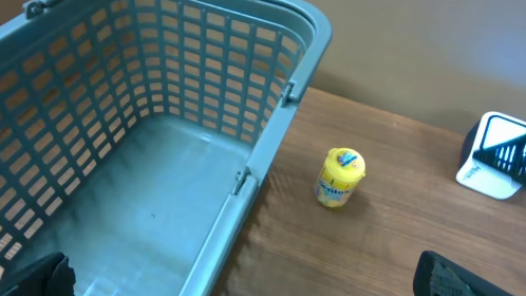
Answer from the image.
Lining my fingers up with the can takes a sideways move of 13.9 cm right.
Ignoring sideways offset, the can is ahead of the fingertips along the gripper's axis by 34.9 cm.
